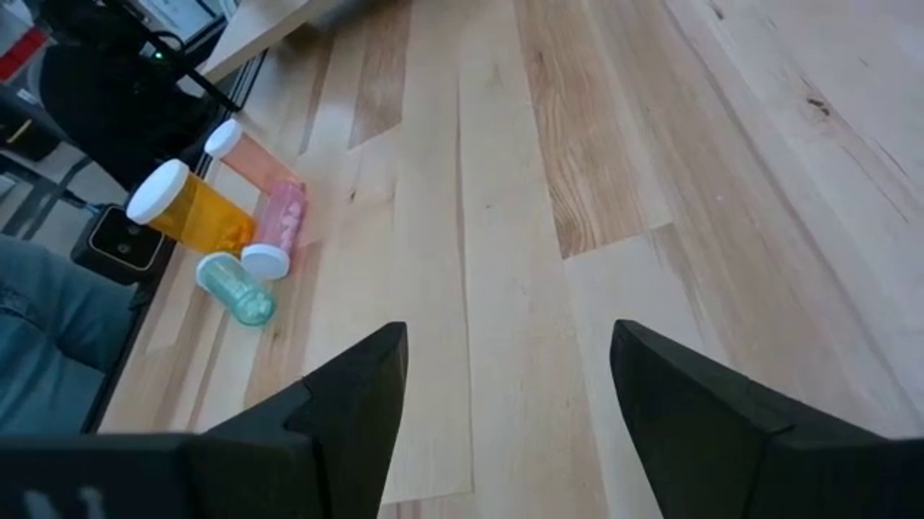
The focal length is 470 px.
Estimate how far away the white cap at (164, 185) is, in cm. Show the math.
Actual size ≈ 4.4 cm
Opposite edges: (131, 219), (185, 165)
Size in the image = √((185 - 131)² + (219 - 165)²) = 76 px
Depth = focal length · actual size / size in the image = 470 · 4.4 / 76 = 27.2 cm
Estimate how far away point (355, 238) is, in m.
0.266
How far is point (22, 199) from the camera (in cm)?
265.8
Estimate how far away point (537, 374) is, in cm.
16.8
